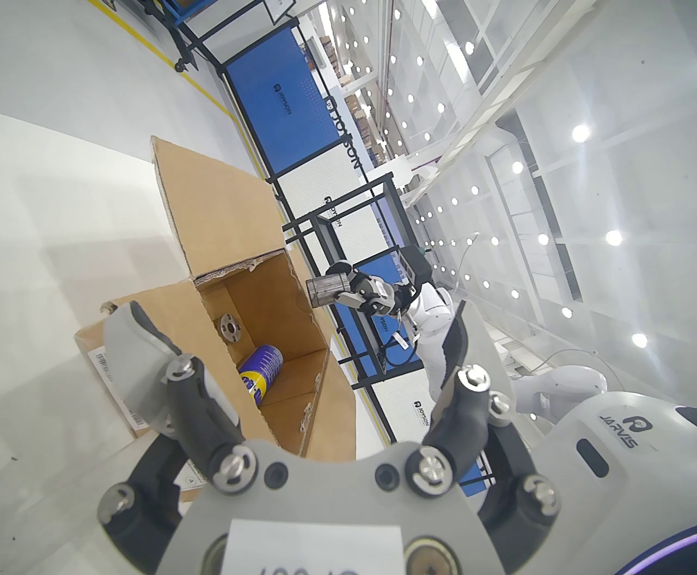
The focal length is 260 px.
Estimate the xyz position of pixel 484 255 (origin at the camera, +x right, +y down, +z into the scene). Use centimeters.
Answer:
(345.9, -83.8, 588.1)

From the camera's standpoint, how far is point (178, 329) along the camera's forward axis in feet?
0.643

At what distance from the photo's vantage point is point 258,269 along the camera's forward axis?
1.716ft

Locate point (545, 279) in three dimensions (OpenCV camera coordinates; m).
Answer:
(3.952, -0.237, 4.700)

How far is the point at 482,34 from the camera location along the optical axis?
3376mm

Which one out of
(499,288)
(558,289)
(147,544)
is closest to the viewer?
(147,544)

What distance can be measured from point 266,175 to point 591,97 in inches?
170.05

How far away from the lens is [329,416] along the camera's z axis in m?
0.394

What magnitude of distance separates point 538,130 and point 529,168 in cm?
59.0

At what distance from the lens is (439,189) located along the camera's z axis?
246.16 inches

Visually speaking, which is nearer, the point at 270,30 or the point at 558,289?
the point at 270,30

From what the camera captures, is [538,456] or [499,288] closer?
[538,456]

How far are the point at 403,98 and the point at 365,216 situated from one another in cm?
426.8

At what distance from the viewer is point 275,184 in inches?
129.21

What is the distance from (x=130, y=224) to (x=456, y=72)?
5.491 m

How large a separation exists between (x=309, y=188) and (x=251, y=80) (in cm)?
150.5

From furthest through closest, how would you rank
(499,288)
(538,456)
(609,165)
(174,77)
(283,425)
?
1. (499,288)
2. (609,165)
3. (174,77)
4. (538,456)
5. (283,425)

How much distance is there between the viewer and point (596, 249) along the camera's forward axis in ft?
12.335

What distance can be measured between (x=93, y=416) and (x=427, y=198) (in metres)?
7.155

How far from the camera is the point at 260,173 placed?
3143 mm

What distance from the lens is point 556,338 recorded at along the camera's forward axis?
15.878 ft

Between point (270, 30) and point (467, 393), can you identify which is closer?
point (467, 393)

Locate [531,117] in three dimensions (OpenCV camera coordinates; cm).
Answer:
(307.8, -271.0, 381.1)
